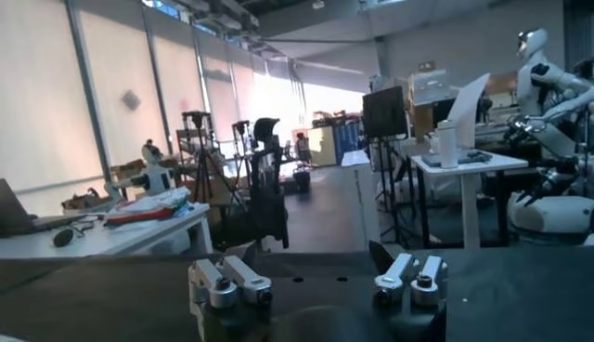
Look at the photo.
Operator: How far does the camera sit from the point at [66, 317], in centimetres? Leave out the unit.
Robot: 46.6
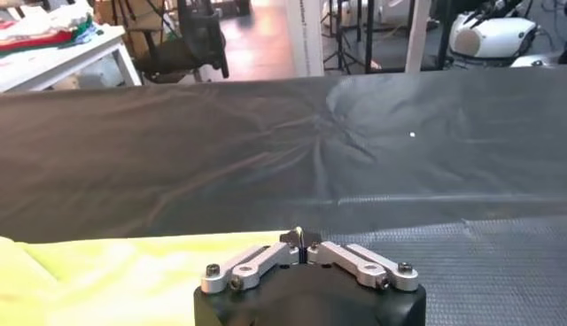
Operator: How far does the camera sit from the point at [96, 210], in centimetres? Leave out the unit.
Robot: 30.3
